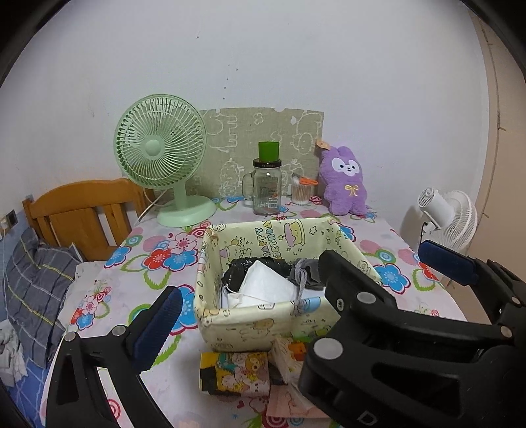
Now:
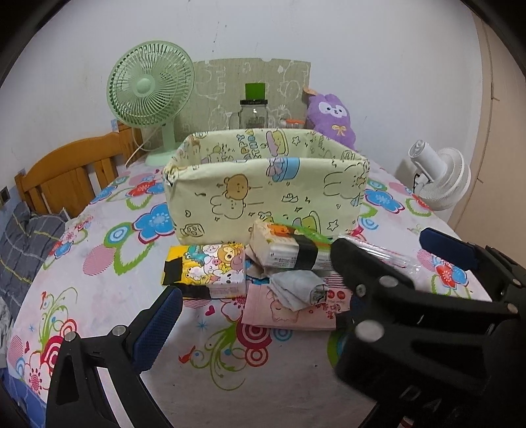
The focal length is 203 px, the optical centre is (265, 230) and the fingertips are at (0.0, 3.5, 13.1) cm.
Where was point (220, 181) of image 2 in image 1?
[249, 323]
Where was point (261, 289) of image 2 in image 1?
[281, 389]
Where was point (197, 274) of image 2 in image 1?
[229, 383]
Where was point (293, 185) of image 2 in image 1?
[312, 315]
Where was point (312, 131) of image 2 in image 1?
[328, 212]
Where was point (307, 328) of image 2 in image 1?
[316, 417]
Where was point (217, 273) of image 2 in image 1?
[246, 382]
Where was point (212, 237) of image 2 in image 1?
[238, 348]
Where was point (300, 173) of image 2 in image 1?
[320, 307]
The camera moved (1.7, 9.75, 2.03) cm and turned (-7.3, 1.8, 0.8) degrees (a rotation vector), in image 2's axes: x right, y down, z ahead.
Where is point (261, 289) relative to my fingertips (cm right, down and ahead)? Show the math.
Same point in image 1: (281, 389)
Lens distortion: too large to triangulate
Depth ~ 16.7 cm
Right of the camera = (x - centre x) * depth / focal length = (261 - 265) * 16.7 / 203 = -0.3 cm
Down from the camera = (y - centre y) * depth / focal length = (289 - 230) * 16.7 / 203 = 4.9 cm
From the fingertips = (right, down, depth) - fingertips = (-0.3, 4.9, 16.7) - (0.0, 3.5, 13.1) = (-0.3, 1.4, 3.6) cm
Is that point where the fingertips would close? no
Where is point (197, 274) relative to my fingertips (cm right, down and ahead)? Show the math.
Same point in image 1: (229, 383)
Lens distortion: too large to triangulate
Depth ~ 15.9 cm
Right of the camera ~ -5.6 cm
Down from the camera ~ 3.7 cm
From the fingertips = (right, down, depth) - fingertips = (-5.6, 3.7, 15.9) - (0.0, 3.5, 13.1) = (-5.6, 0.2, 2.8) cm
Is that point where the fingertips would close? no
